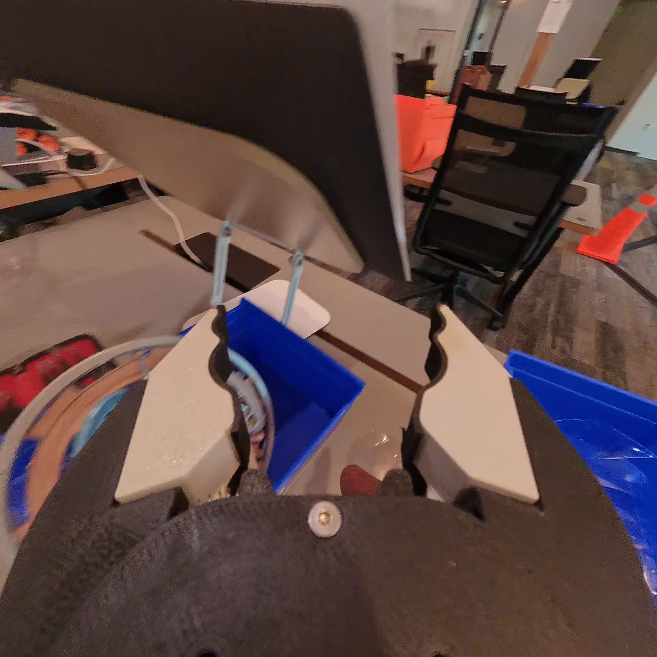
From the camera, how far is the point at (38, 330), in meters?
0.451m.
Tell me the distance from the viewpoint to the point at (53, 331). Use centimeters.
45.2cm.
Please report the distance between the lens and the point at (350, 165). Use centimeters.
14.7cm.
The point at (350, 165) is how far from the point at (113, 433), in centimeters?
15.2cm.
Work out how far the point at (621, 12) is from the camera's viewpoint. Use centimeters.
472.6cm.
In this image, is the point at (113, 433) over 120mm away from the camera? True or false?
False.
